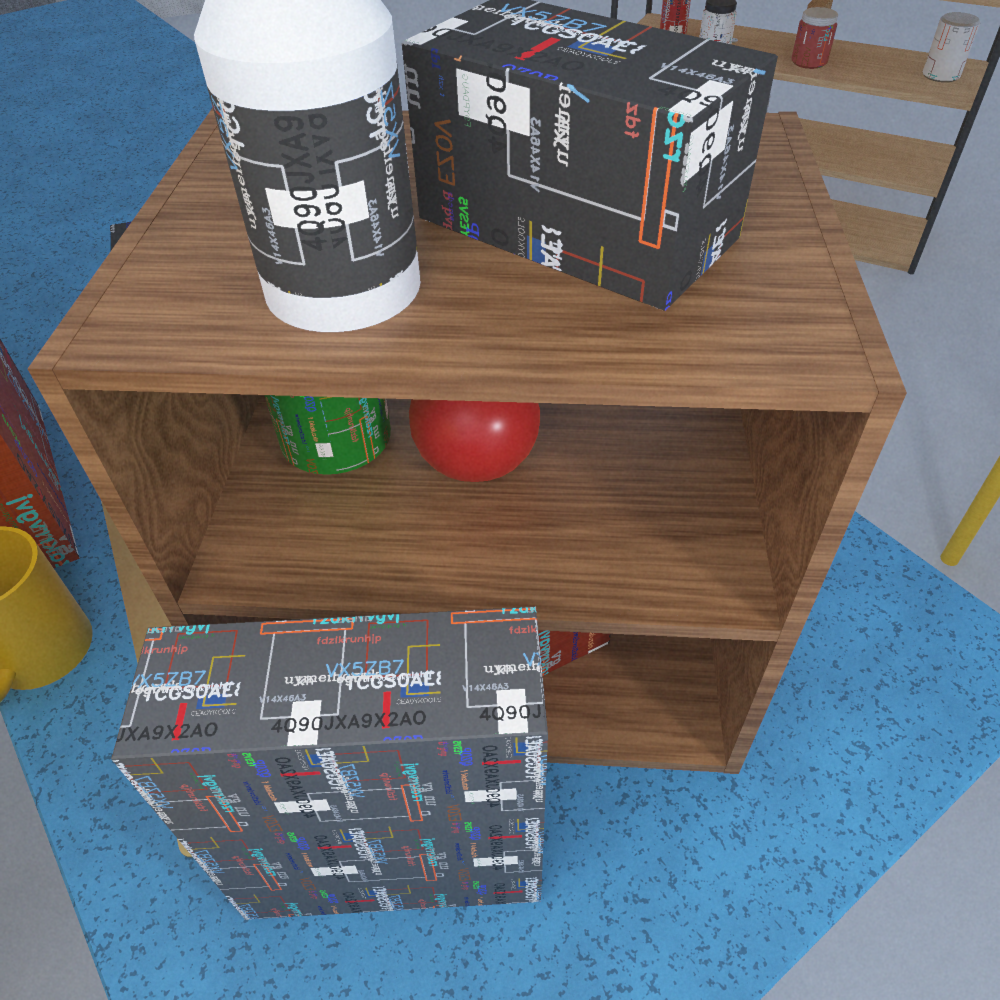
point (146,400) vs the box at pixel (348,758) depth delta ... 5.4 cm
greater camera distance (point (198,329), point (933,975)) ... point (933,975)
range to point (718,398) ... 28.9 cm
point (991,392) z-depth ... 163.3 cm
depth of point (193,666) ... 33.2 cm
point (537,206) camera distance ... 32.1 cm
